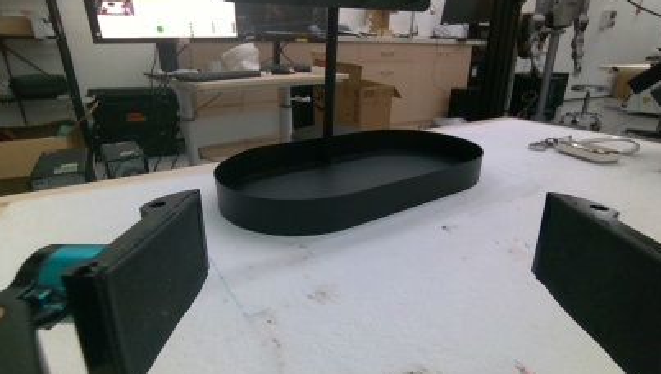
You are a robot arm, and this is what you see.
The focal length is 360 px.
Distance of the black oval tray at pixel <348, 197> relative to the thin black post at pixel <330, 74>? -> Around 171 mm
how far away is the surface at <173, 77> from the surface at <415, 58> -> Around 2149 mm
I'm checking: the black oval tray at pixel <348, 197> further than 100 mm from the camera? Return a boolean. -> True
